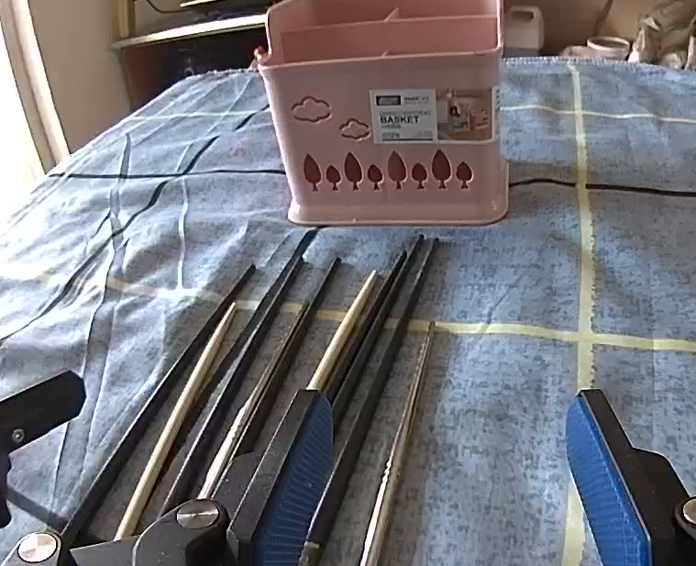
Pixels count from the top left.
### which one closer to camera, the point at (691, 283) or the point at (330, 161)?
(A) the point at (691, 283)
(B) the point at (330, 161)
A

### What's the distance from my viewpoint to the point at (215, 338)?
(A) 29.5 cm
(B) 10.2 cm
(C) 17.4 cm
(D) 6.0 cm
A

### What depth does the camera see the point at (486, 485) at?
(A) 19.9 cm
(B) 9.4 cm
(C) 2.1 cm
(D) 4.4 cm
A

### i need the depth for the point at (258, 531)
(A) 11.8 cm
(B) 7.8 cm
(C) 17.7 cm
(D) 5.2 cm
B

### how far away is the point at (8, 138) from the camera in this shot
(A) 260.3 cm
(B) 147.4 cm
B

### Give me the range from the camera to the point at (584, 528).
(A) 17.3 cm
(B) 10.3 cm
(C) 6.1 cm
A

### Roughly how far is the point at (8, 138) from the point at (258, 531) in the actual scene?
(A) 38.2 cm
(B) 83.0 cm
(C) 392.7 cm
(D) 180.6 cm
D

